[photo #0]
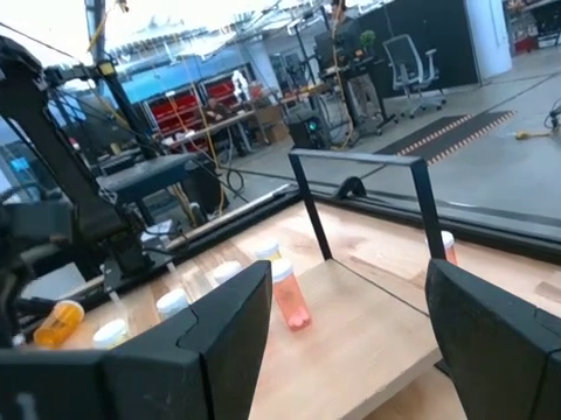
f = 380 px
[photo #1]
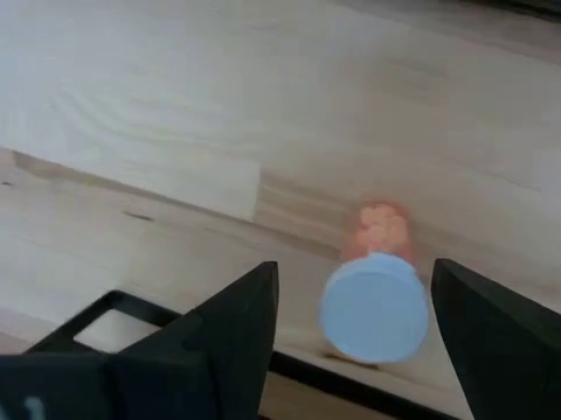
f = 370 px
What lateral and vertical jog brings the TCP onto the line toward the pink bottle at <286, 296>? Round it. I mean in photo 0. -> Translate 4 cm left and 14 cm down.
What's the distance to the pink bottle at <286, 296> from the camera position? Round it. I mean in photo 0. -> Depth: 35 cm.
